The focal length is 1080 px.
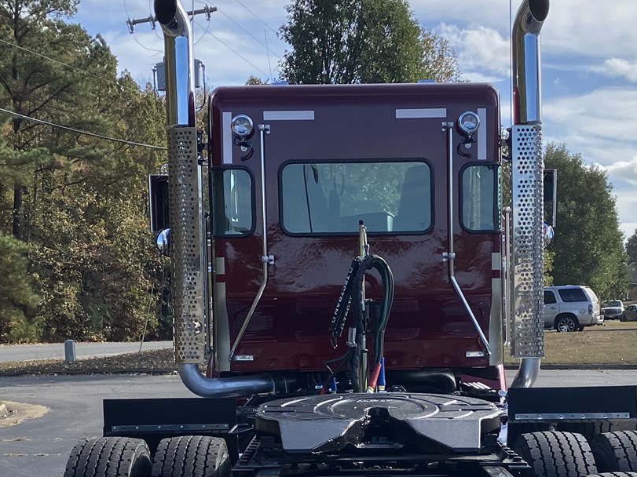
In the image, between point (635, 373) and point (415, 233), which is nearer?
point (415, 233)

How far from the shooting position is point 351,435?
12.4 feet

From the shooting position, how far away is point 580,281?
72644mm

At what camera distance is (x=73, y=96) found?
1868 inches

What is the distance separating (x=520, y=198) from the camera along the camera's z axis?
19.5 feet

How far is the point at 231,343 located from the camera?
6.29 m

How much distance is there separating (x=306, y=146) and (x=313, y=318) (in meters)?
0.98

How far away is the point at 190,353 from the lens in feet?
19.5

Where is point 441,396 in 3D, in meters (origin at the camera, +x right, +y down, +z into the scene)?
(0.52, 0.68, 4.57)

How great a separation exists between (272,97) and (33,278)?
1588 inches

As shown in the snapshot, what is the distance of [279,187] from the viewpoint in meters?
6.25

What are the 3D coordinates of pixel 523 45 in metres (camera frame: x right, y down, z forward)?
(1.10, -1.03, 5.93)

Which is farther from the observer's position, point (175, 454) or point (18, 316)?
point (18, 316)

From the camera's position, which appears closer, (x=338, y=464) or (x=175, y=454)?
(x=338, y=464)

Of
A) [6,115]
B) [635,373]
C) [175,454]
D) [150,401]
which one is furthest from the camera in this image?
[6,115]

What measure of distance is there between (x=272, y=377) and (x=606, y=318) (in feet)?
206

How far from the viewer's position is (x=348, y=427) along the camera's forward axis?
3.76 m

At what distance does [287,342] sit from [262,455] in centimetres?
216

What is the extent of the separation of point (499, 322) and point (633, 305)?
64118 mm

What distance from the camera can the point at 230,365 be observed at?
629 centimetres

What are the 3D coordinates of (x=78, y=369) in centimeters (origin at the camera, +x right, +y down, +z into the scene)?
(-522, 287, 2363)

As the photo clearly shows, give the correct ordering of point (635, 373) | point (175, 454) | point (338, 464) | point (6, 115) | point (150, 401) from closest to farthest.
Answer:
point (338, 464) → point (175, 454) → point (150, 401) → point (635, 373) → point (6, 115)

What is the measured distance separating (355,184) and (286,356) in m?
1.07
